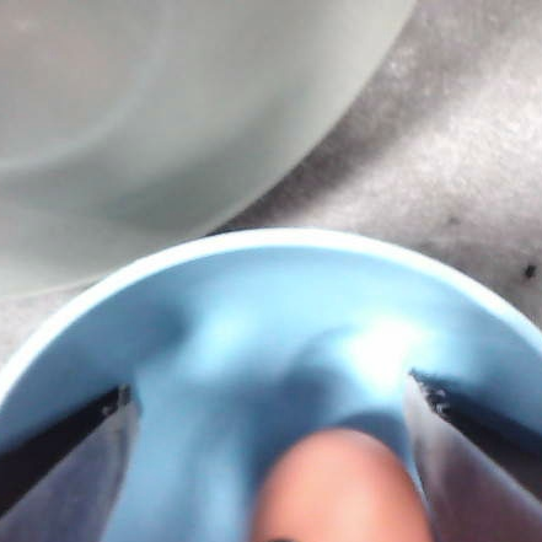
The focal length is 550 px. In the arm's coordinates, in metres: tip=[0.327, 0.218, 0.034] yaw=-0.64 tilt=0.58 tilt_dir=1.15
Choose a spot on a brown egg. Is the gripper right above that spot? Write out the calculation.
Brown egg: at (344, 504)
Where the gripper would land: (277, 400)
Gap right in the image ≈ 0.017 m
Gap up in the image ≈ -0.020 m
Image right, in the arm's axes = (cos(yaw), sin(yaw)) = (cos(-0.64), sin(-0.64)) = (0.802, -0.597)
Image up, in the arm's axes = (-sin(yaw), cos(yaw)) = (0.597, 0.802)
Move = gap right × image right + gap up × image up = 0.017 × (0.802, -0.597) + (-0.020) × (0.597, 0.802) = (0.002, -0.026) m
Target = tip + move = (0.327, 0.218) + (0.002, -0.026) = (0.329, 0.192) m
Distance to move = √(0.002² + (-0.026)²) = 0.026 m
Lined up (within 0.02 m)? 0.026 ≥ 0.02, so no
